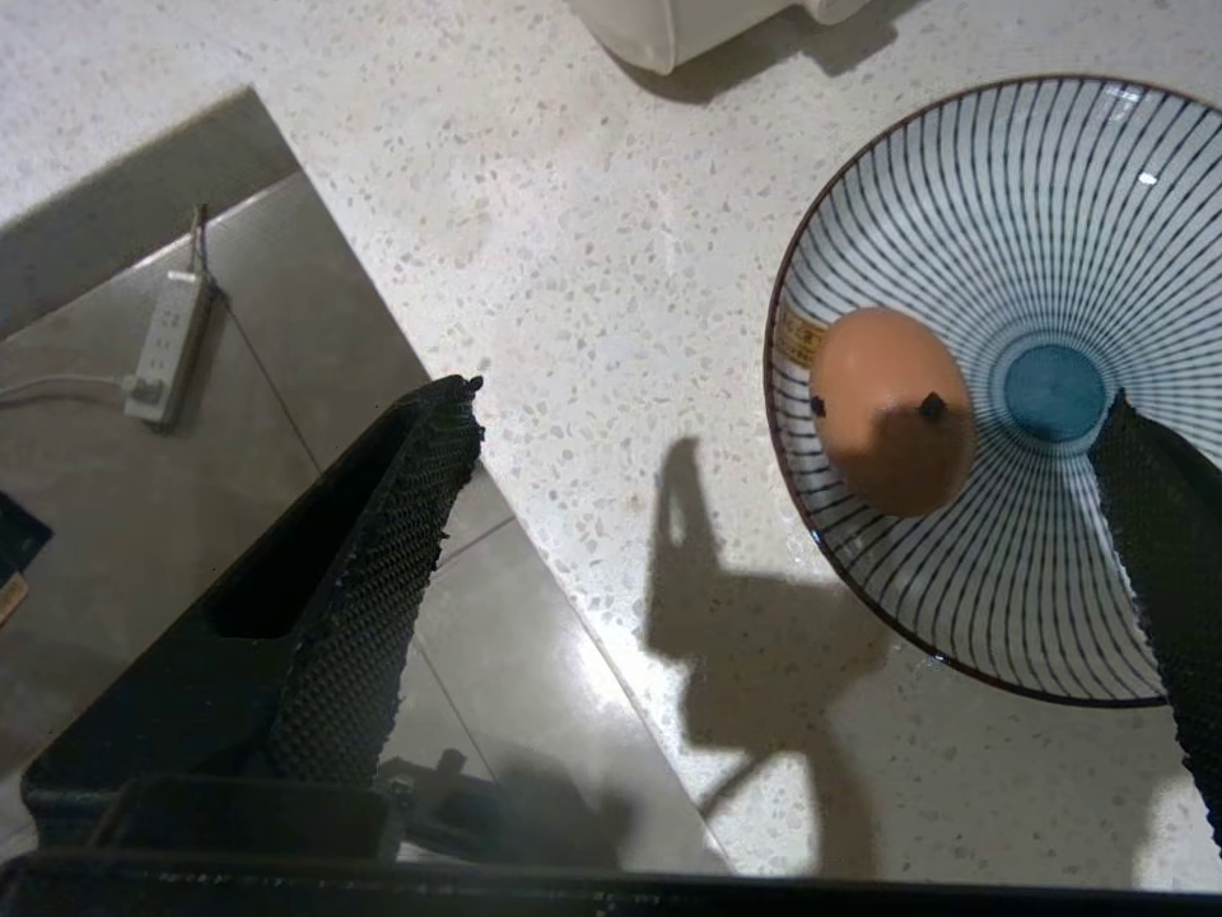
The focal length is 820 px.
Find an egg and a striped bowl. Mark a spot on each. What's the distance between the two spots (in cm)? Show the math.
Egg: pixel (892, 412), depth ~ 20.7 cm
Striped bowl: pixel (1114, 243), depth ~ 24.6 cm
Offset across the image ~ 9.3 cm
Depth offset = 24.6 - 20.7 = 3.9 cm
Distance = sqrt(offset across the image**2 + depth offset**2) = sqrt(9.3**2 + 3.9**2) = 10.1 cm
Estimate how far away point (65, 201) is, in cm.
27.2
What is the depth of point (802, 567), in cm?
24.6
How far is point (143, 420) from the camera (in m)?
1.110
